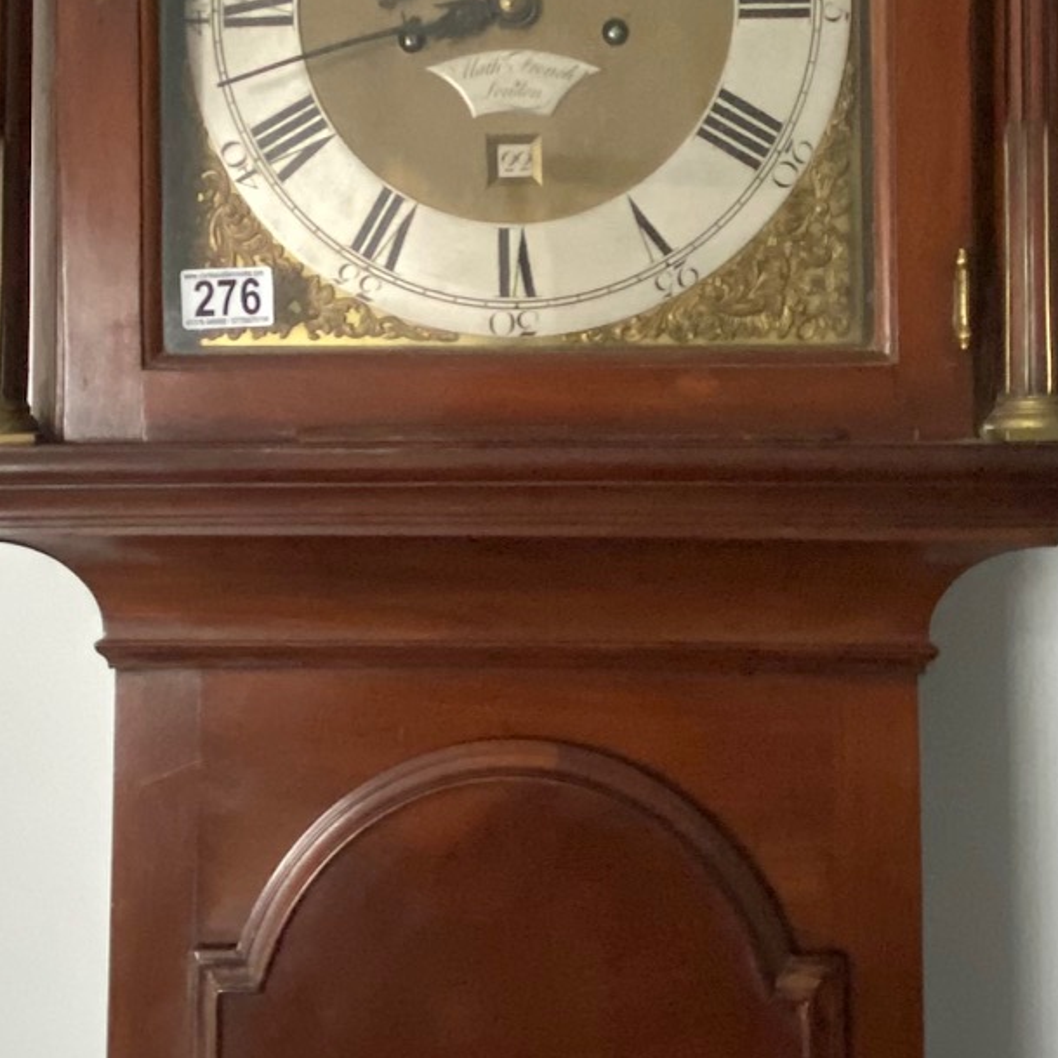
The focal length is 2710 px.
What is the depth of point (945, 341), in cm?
120.6
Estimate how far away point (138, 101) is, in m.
1.22
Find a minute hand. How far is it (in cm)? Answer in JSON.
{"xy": [357, 39], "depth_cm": 123.6}
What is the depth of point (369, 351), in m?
1.22
